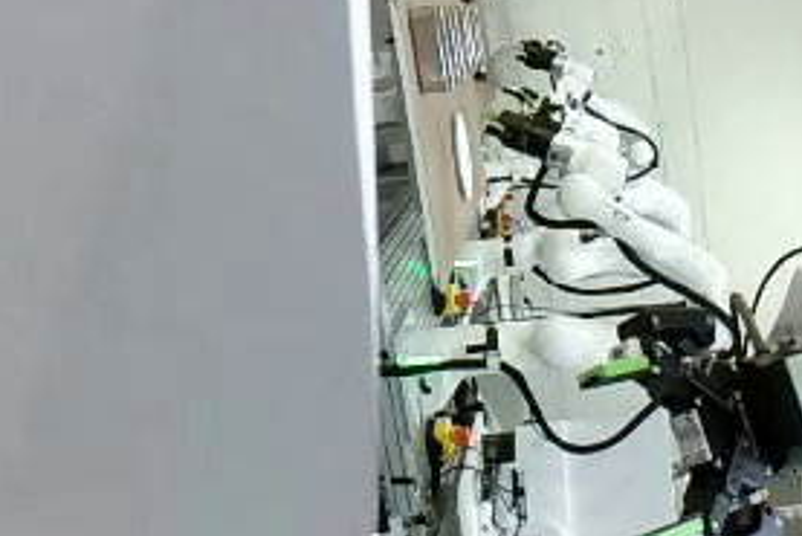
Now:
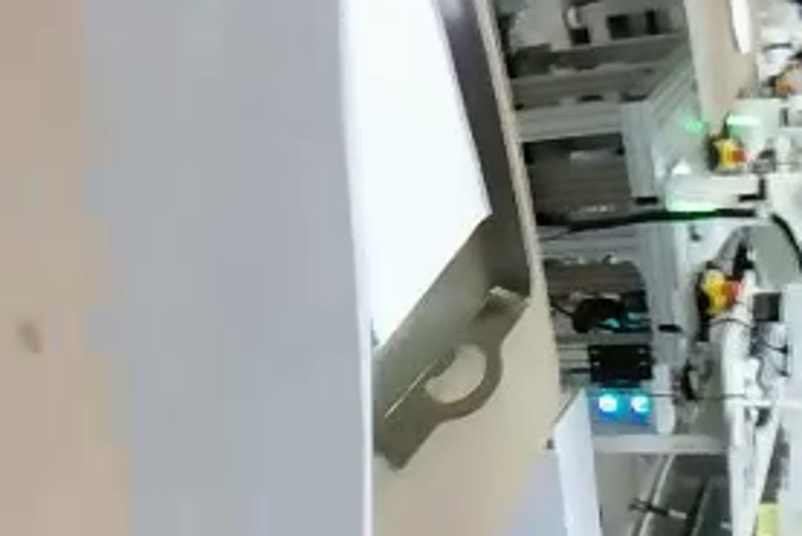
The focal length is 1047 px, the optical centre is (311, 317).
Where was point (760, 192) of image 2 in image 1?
[489, 342]
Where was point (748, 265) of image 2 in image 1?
[476, 406]
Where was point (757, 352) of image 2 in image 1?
[489, 494]
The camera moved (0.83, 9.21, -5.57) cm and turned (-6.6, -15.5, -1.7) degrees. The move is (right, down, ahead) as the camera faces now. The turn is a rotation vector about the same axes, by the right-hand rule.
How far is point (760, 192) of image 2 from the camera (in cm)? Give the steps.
Same point in image 1: (489, 342)
Lens distortion: too large to triangulate
Depth by eye ≈ 212.2 cm
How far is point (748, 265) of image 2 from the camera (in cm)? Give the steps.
Same point in image 1: (476, 406)
Lens distortion: too large to triangulate
Depth by eye ≈ 229.0 cm
